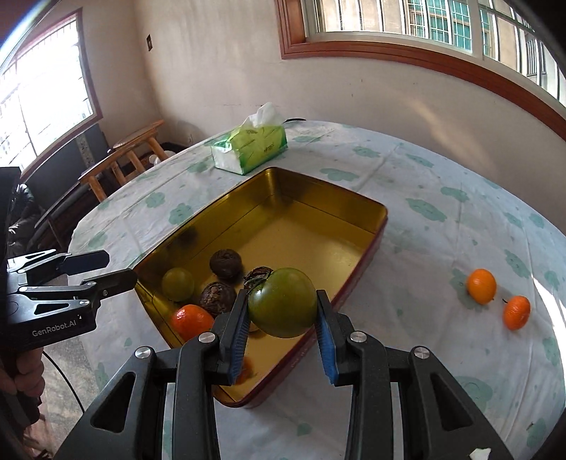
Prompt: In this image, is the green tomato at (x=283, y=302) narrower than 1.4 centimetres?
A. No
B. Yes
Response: A

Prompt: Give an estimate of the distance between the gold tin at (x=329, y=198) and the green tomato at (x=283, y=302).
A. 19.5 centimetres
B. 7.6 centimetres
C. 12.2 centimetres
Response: A

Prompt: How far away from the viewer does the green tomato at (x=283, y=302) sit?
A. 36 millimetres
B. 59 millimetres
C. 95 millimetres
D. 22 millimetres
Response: C

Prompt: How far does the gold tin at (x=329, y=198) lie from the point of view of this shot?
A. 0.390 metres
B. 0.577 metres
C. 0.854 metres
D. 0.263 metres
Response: D

